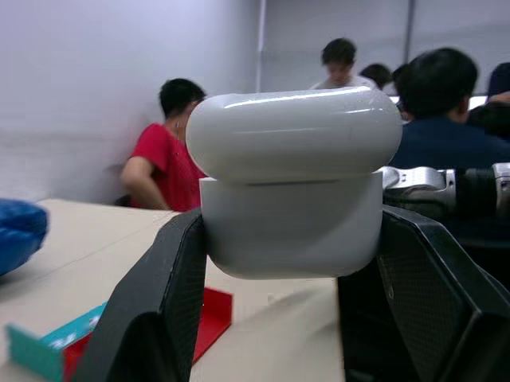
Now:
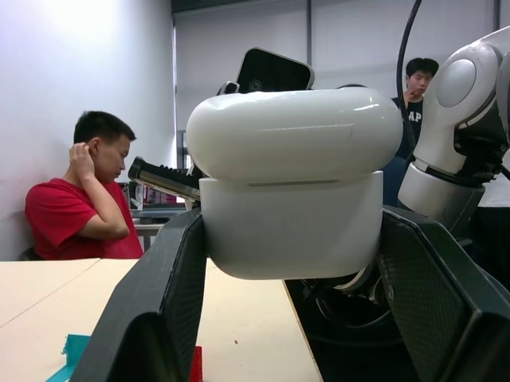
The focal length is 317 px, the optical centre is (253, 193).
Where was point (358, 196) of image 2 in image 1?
moved
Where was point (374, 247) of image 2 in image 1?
on the gripper
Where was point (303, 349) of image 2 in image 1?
[333, 312]
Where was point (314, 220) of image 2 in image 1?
moved
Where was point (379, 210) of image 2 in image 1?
on the gripper
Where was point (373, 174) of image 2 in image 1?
on the gripper
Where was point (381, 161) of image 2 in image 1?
on the gripper
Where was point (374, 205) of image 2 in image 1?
on the gripper
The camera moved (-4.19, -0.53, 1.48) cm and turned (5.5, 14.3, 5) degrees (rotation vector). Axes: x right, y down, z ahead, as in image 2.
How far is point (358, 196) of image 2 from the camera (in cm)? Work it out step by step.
In image 1: it moved, so can't triangulate
Depth: about 8.3 cm
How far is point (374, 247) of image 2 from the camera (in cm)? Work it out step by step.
In image 1: it moves with the camera, so can't triangulate
Depth: about 8.8 cm
